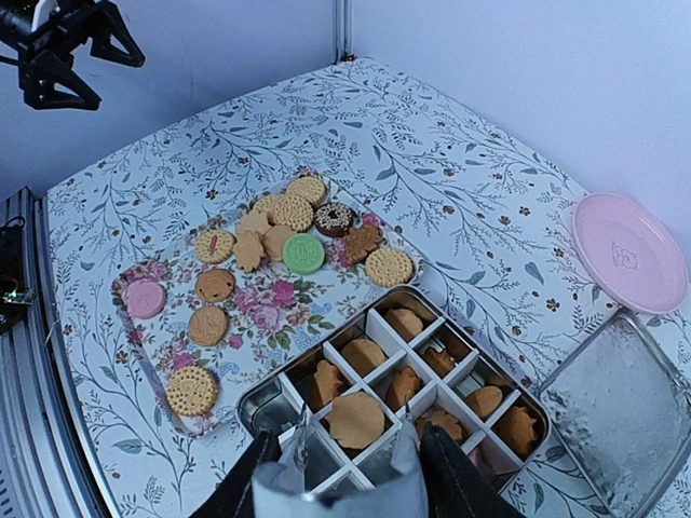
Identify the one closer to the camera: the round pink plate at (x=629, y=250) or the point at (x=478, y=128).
The round pink plate at (x=629, y=250) is closer to the camera.
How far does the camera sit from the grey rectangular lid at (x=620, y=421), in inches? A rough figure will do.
11 in from the camera.
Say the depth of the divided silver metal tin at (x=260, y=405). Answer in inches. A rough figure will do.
11 in, roughly.
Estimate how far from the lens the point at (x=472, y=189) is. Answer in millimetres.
The depth is 468 mm.
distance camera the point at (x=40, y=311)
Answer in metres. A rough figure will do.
Its depth is about 0.35 m.
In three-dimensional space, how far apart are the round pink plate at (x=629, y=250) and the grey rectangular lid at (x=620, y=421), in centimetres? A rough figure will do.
Approximately 24 cm.
